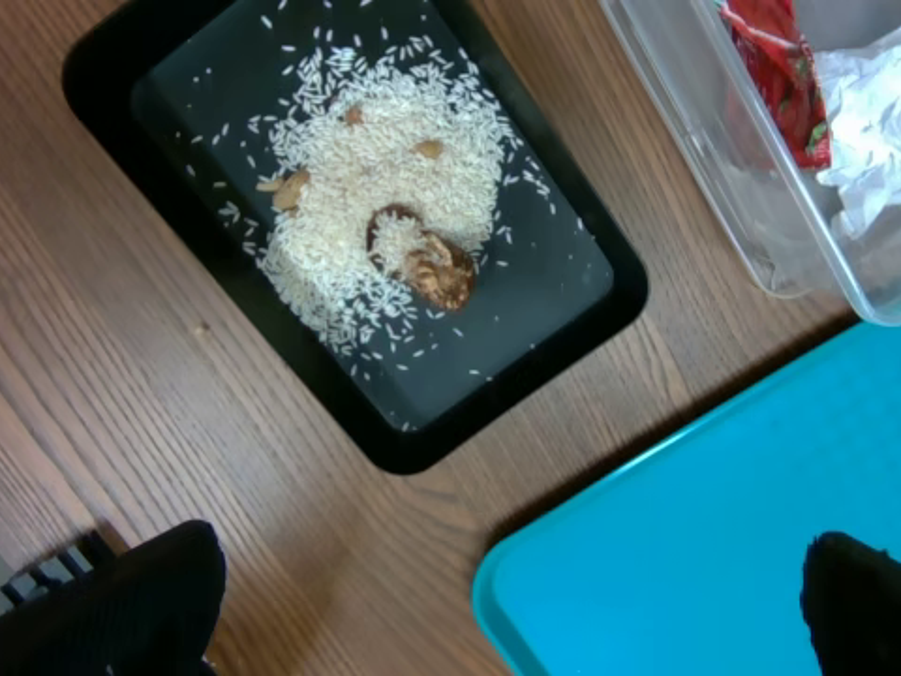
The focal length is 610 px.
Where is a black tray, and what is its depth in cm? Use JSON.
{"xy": [173, 72], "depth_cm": 32.0}
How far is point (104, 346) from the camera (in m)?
0.350
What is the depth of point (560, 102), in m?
0.342
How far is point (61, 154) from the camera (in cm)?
32.6
